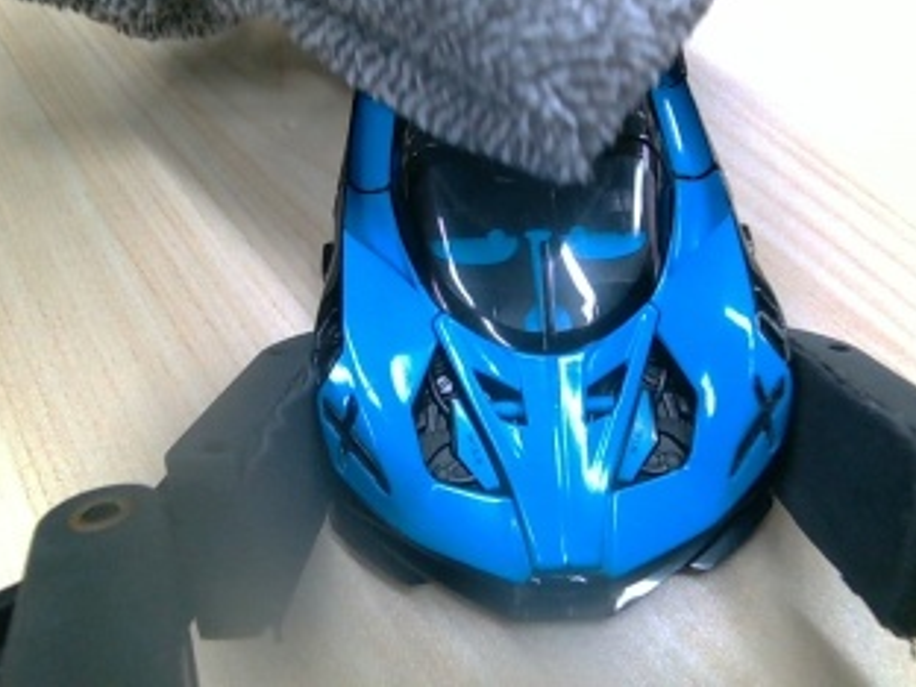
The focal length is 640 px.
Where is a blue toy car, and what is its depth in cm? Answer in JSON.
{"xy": [556, 377], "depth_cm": 7.6}
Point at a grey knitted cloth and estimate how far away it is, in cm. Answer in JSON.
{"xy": [541, 66], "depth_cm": 8.3}
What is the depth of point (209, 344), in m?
0.12
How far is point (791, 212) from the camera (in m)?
0.13
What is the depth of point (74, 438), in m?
0.11
